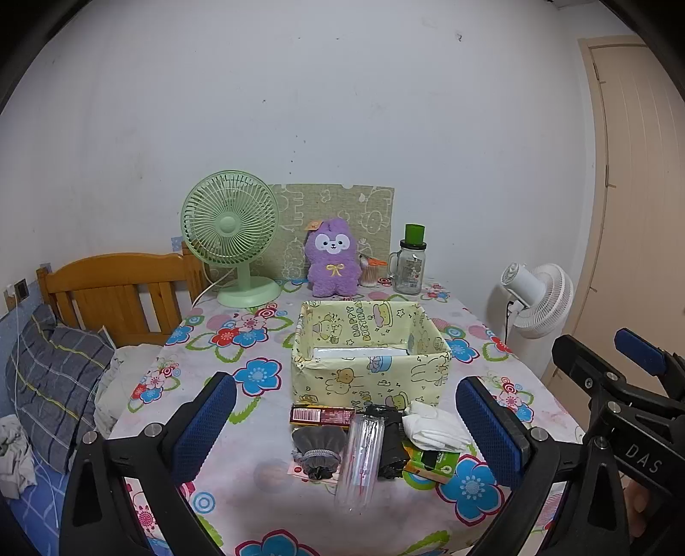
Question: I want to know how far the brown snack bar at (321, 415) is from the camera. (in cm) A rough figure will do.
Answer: Approx. 27 centimeters

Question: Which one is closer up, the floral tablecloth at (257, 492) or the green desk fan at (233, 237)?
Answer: The floral tablecloth

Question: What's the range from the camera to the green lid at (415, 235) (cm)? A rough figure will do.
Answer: Approx. 65 centimeters

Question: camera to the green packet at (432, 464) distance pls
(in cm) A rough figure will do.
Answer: Approx. 23 centimeters

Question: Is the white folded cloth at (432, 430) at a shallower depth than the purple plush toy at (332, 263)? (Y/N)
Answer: Y

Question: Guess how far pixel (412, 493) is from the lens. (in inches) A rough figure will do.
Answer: Approx. 9 inches

